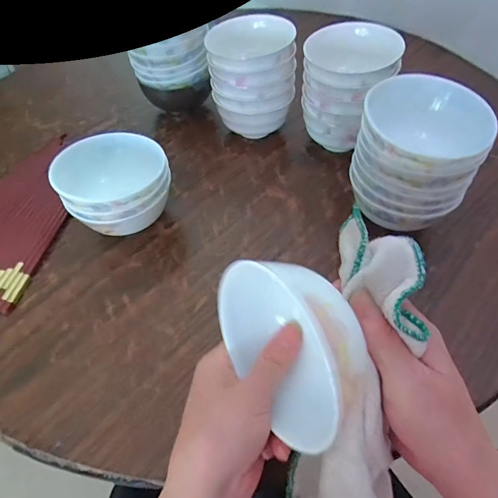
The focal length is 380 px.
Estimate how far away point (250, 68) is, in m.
0.444
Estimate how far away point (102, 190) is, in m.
0.366
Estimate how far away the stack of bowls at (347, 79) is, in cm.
46.6
